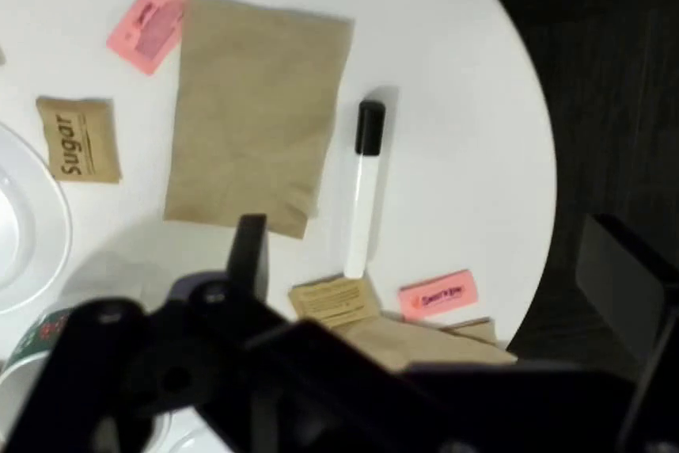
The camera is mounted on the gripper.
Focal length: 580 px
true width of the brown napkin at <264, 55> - 10.6 cm.
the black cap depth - 38.5 cm.
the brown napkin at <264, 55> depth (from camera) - 37.6 cm.
